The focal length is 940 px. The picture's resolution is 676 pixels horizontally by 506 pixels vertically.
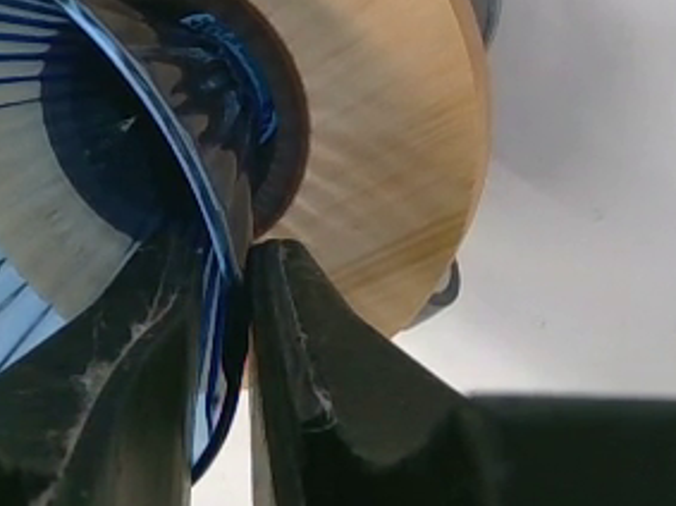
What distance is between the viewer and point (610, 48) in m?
0.238

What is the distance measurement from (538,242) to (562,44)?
0.056 metres

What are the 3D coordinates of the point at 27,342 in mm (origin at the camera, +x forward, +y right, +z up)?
(180, -60, -17)

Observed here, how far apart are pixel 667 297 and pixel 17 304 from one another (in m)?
0.170

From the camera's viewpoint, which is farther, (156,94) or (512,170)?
(512,170)

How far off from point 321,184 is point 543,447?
5.61 inches

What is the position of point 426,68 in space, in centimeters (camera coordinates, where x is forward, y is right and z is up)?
(15.9, 1.5, 3.1)

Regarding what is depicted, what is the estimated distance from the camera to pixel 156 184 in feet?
0.622

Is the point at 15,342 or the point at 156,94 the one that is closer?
the point at 156,94

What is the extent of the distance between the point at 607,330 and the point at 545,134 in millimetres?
58

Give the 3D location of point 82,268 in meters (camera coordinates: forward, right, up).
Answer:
(0.187, -0.052, -0.003)

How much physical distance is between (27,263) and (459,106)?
9.0cm

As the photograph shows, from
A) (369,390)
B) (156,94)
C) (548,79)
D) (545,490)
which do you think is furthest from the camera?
(548,79)

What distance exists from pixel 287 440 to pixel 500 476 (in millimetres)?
35

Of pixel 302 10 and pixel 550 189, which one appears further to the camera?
pixel 550 189

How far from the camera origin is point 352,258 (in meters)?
0.179

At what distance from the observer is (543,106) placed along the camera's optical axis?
0.820 feet

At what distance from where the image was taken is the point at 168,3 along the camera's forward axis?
16.9cm

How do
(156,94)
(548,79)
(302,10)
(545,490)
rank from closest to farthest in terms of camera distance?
1. (545,490)
2. (156,94)
3. (302,10)
4. (548,79)

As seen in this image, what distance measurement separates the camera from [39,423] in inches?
2.80

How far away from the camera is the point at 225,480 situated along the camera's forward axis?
349mm

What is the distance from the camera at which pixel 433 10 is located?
154mm

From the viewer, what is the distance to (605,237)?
0.854 ft
